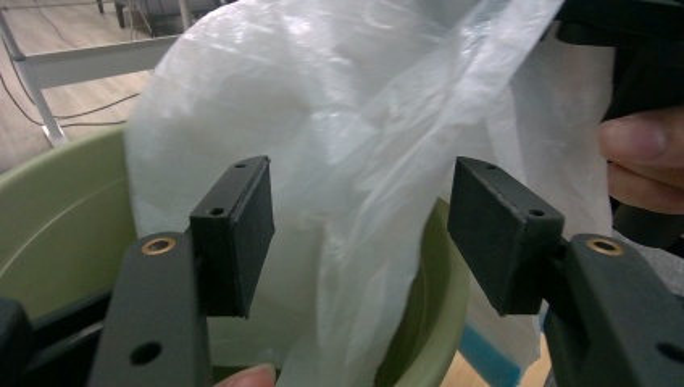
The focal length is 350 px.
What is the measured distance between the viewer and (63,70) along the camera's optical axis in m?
1.528

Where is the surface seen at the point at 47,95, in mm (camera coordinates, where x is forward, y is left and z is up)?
(2004, 1699, 564)

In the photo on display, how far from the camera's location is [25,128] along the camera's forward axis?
5.582 feet

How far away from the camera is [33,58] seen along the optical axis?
1434 mm

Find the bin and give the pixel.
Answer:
[65, 218]

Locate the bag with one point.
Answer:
[355,162]

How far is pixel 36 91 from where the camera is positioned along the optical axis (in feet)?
4.853

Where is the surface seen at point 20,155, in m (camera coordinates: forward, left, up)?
(1.531, 1.418, 0.167)

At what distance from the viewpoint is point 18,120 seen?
1759 millimetres

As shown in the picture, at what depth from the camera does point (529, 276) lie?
8.8cm

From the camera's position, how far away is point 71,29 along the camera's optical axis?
117.25 inches

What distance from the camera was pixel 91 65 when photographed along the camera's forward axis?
1.595 m
